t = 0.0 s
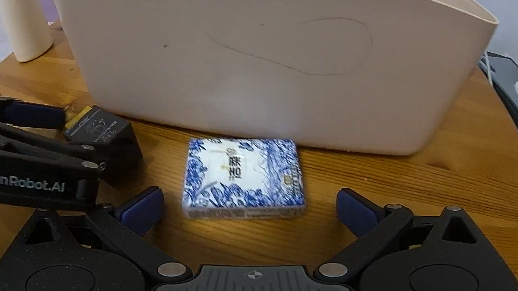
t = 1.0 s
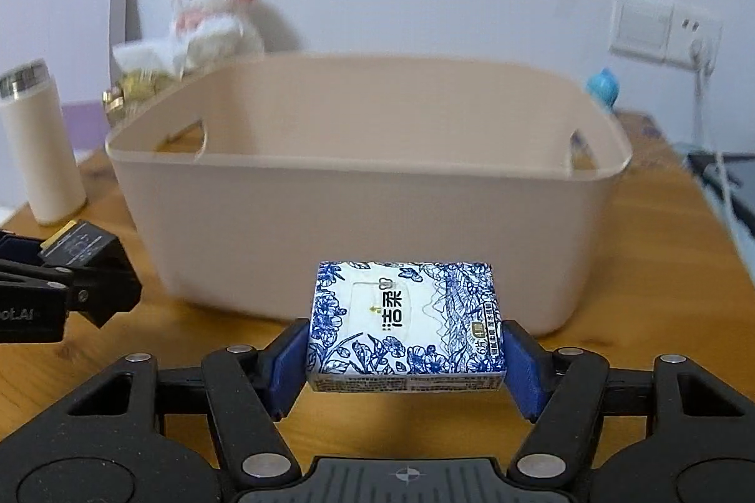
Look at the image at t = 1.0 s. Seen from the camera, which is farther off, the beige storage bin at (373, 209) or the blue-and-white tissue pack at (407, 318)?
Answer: the beige storage bin
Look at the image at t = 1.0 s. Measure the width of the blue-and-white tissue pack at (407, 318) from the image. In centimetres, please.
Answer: 5.5 centimetres
